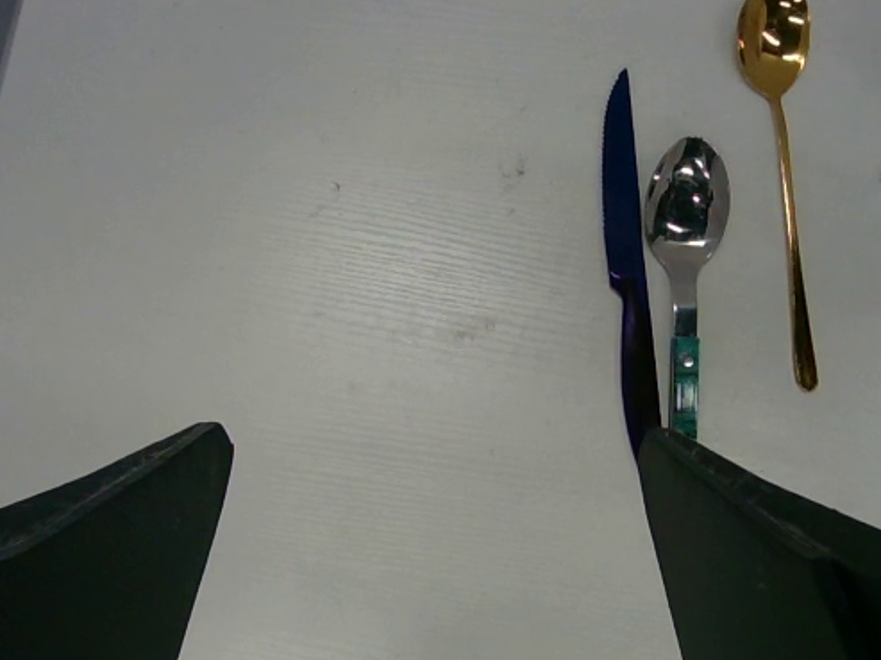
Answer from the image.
If the dark blue knife located at column 619, row 152 and the gold spoon located at column 774, row 24 were both pushed leftward across the camera's view, which of the gold spoon located at column 774, row 24 or the dark blue knife located at column 619, row 152 would be in the lead? the dark blue knife
Suppose someone pokes the teal handle located at column 687, row 346 so it slides right in the picture; does it go toward the centre or away from the centre of the frame? away from the centre
If this photo were flipped top to bottom, would the gold spoon located at column 774, row 24 appear to the left or right of the dark blue knife located at column 619, row 152? right
A caption banner slides in from one edge of the photo. From which edge, top or bottom, must it come to cover the teal handle located at column 687, row 346 before the dark blue knife located at column 619, row 152? bottom
Reading the photo row by row from the bottom, which of the teal handle located at column 687, row 346 or the dark blue knife located at column 619, row 152 would you reach first? the teal handle
